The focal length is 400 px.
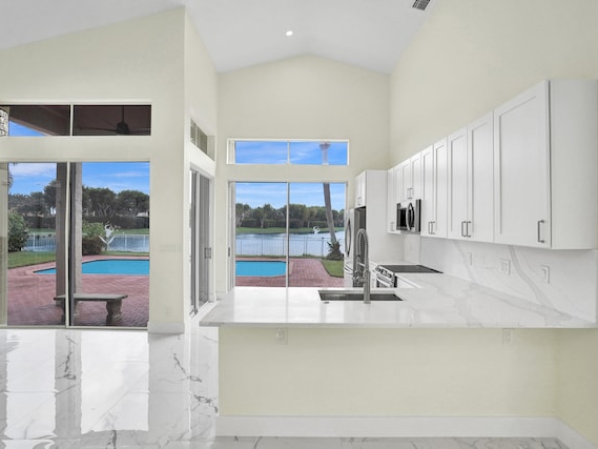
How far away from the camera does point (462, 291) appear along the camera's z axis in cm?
308

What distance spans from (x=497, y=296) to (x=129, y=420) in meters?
2.72

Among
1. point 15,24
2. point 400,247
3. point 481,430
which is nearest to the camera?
point 481,430

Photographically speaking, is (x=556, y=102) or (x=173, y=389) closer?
(x=556, y=102)

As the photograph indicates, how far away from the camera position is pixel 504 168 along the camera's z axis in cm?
246

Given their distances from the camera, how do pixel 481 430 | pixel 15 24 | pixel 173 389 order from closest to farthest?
1. pixel 481 430
2. pixel 173 389
3. pixel 15 24

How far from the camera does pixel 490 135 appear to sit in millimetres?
2649

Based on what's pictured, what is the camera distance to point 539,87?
6.90 feet

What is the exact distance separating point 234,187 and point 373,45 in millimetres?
3195

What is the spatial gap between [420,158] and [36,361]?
14.2ft

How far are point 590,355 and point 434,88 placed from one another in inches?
133

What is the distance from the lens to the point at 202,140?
6.39m

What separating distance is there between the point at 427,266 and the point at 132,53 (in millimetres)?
4425

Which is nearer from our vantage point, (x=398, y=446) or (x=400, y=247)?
(x=398, y=446)

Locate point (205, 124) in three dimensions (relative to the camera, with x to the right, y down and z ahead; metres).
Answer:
(-1.44, -1.54, 6.25)

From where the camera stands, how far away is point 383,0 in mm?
4781

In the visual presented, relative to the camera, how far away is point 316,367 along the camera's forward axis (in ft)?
8.21

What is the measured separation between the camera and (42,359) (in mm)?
4000

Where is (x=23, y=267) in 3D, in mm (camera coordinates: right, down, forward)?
(-3477, 544, 5123)

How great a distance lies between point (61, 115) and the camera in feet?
16.7

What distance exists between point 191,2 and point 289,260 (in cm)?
408

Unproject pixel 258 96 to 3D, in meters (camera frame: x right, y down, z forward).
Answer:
(-0.71, -2.21, 6.97)

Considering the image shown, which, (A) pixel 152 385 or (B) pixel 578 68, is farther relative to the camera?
(A) pixel 152 385
